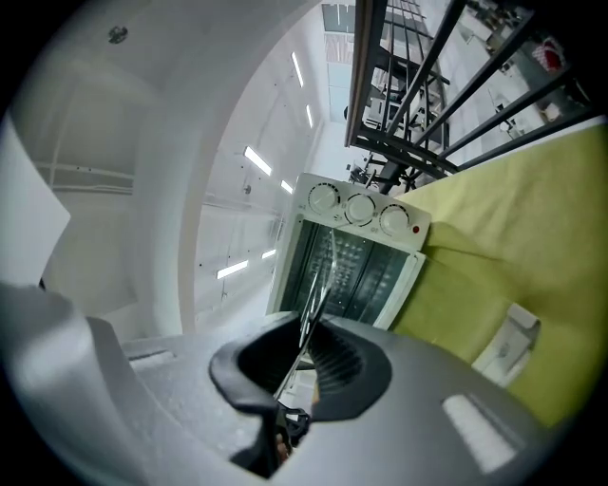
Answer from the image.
Operator: Estimate the camera's range to the spot at (237, 247). Use centimeters.
Robot: Around 403.9 cm
Operator: Of the spot at (316, 176) and the spot at (292, 274), which lies nearer to the camera?
Robot: The spot at (316, 176)
Operator: How far is the spot at (332, 186) from me, looking through this camera? Use centimeters.
Robot: Around 22.5 cm
Operator: is the spot at (248, 231) behind the spot at (386, 226) depth-wise
(yes/no)
Robot: Yes
Operator: At what distance from the camera does the spot at (403, 314) appear? Use centimeters.
Robot: Around 24.3 cm
Operator: Find the distance between the spot at (386, 226) and the spot at (316, 176). Use centimeters.
Robot: Around 14.4 cm
